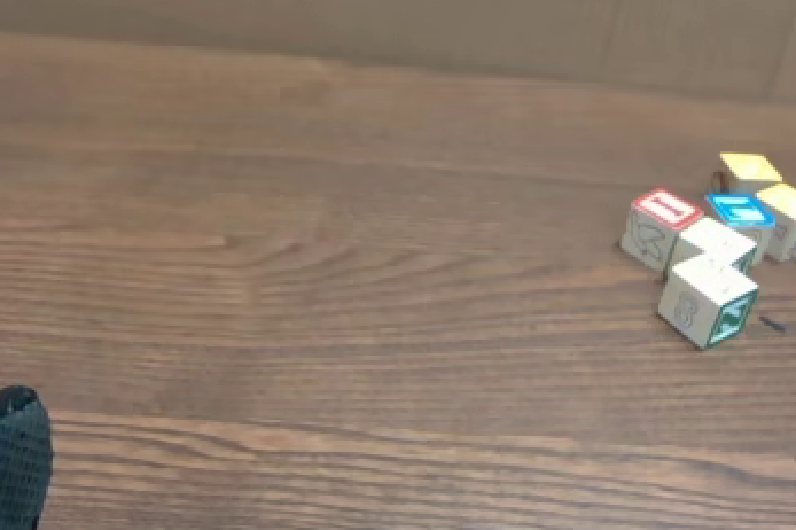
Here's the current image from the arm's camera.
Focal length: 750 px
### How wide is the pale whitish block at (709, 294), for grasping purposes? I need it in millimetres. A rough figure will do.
43mm.

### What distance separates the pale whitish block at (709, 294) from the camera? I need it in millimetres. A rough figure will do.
349mm.

